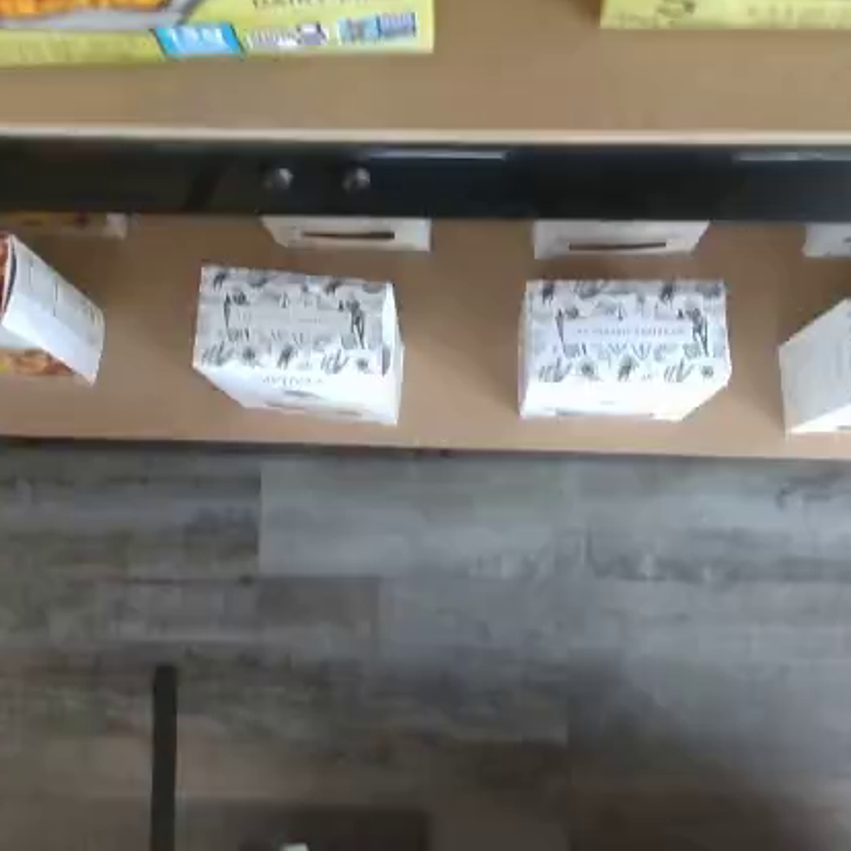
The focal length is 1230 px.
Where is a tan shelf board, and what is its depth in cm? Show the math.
Pixel: (459, 294)
Opposite edges: (366, 445), (371, 254)
Size in the image = √((371 − 366)² + (445 − 254)²) = 191 px
True size ≈ 15.4 cm
Depth = focal length × true size ÷ size in the image = 1230 × 15.4 ÷ 191 = 99.2 cm
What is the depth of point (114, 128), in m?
0.31
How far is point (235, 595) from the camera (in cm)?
101.2
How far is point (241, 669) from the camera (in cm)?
100.1
